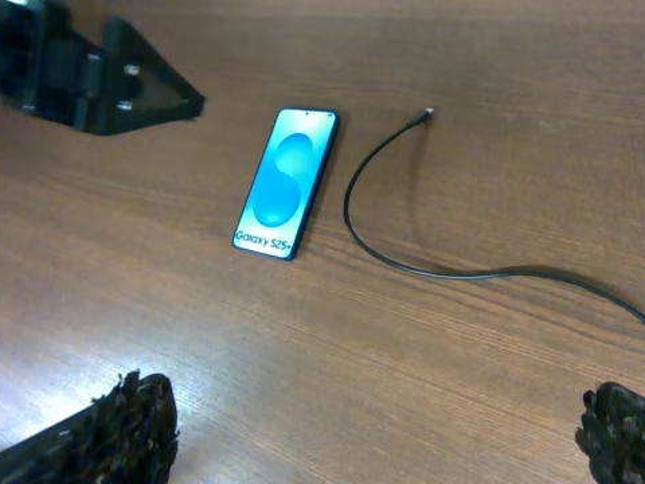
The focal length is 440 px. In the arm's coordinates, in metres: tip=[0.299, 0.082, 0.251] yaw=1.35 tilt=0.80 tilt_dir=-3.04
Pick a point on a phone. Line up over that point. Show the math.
Phone: at (270, 229)
Where the gripper would land: (495, 389)
Offset right in the image ≈ -0.206 m
Offset up in the image ≈ 0.149 m
Image right, in the arm's axes = (cos(yaw), sin(yaw)) = (cos(1.35), sin(1.35)) = (0.219, 0.976)
Image up, in the arm's axes = (-sin(yaw), cos(yaw)) = (-0.976, 0.219)
Move = offset right × image right + offset up × image up = -0.206 × (0.219, 0.976) + 0.149 × (-0.976, 0.219) = (-0.191, -0.168) m
New position = tip + move = (0.299, 0.082) + (-0.191, -0.168) = (0.108, -0.086) m
Distance to move = √((-0.191)² + (-0.168)²) = 0.254 m
Lined up before moving (within 0.02 m)? 0.254 ≥ 0.02, so no
